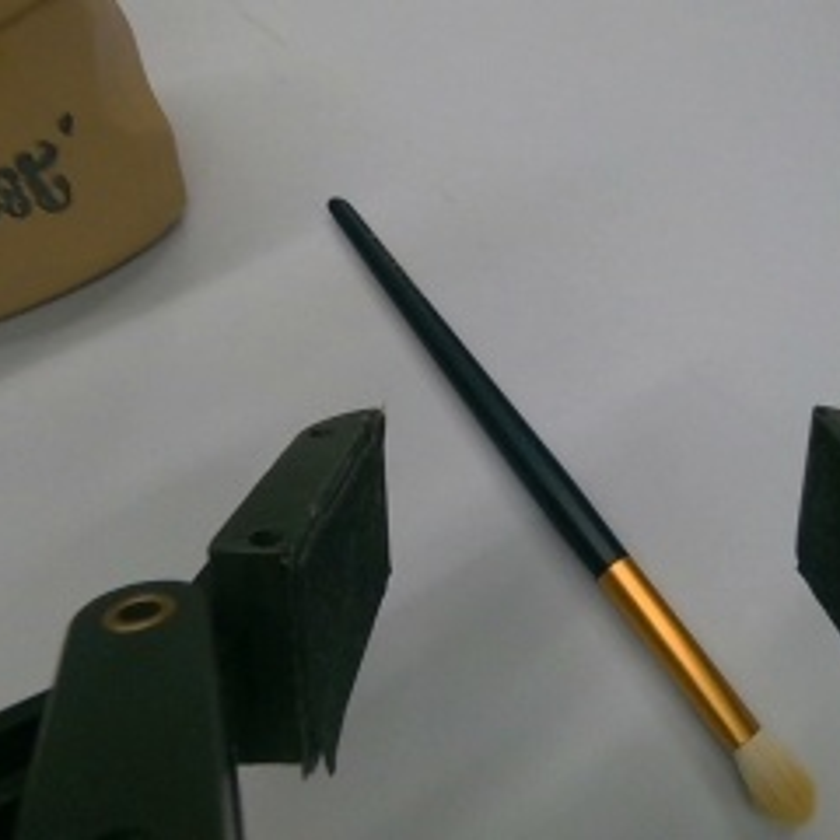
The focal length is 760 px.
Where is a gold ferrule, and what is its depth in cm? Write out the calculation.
Location: (729, 719)
Endpoints: (613, 569), (745, 741)
Size in the image = sqrt((745 - 613)**2 + (741 - 569)**2) = 217 px
Real size ~ 3.5 cm
Depth = focal length * real size / size in the image = 760 * 3.5 / 217 = 12.3 cm
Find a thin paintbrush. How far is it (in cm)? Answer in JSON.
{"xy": [778, 782], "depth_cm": 11.9}
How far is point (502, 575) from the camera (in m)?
0.140
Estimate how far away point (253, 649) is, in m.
0.069
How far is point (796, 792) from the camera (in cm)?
11.9
